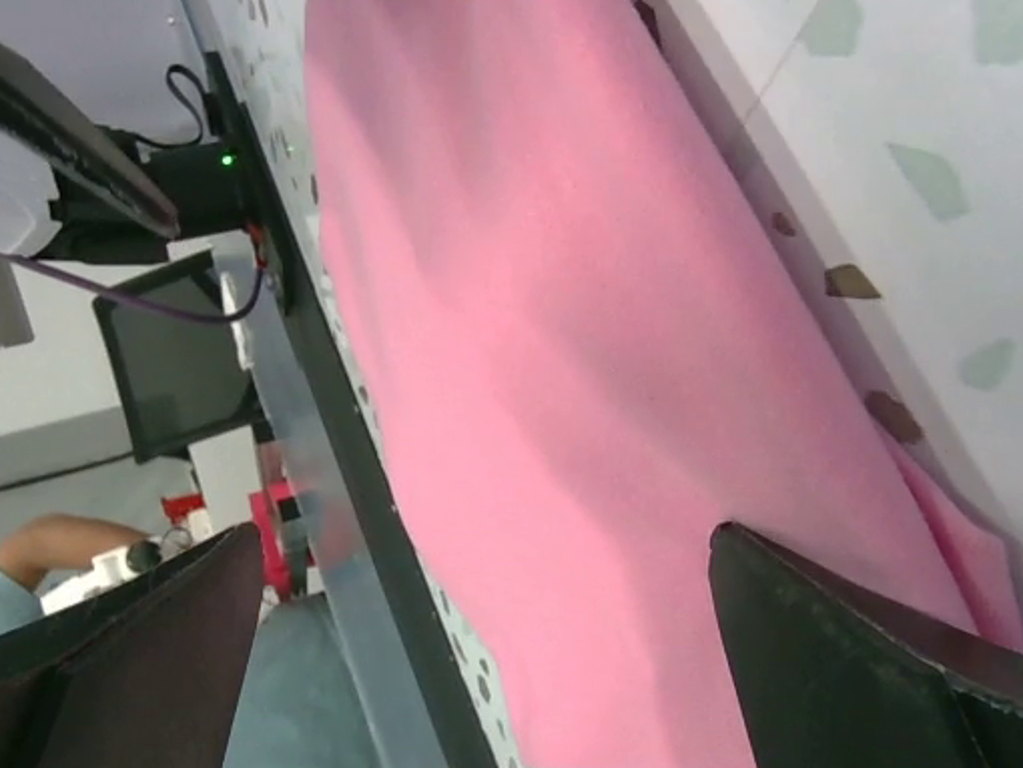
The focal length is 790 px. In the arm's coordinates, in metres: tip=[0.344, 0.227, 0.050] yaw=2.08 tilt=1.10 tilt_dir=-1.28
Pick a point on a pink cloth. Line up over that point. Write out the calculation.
Pink cloth: pixel (606, 377)
Spot straight below the gripper: (635, 489)
Gap right in the image: about -0.011 m
Gap up in the image: about 0.021 m
Image right, in the arm's axes = (cos(yaw), sin(yaw)) = (cos(2.08), sin(2.08)) = (-0.487, 0.873)
Image up, in the arm's axes = (-sin(yaw), cos(yaw)) = (-0.873, -0.487)
Move = gap right * image right + gap up * image up = -0.011 * (-0.487, 0.873) + 0.021 * (-0.873, -0.487) = (-0.013, -0.020) m
Goal = tip + move = (0.344, 0.227) + (-0.013, -0.020) = (0.331, 0.207) m
Distance to move = sqrt((-0.013)^2 + (-0.020)^2) = 0.024 m
Already lined up (within 0.02 m)? 0.024 >= 0.02, so no
